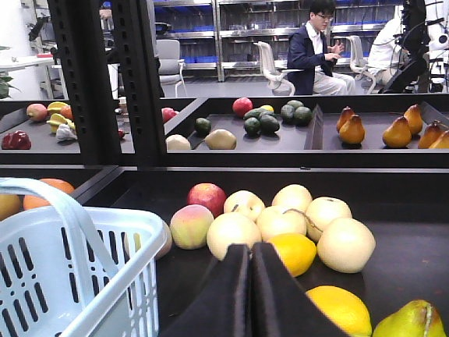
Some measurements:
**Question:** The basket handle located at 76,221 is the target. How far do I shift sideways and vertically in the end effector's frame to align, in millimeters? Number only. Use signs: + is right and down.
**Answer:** [-129, 68]

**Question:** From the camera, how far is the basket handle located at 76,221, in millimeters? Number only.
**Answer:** 296

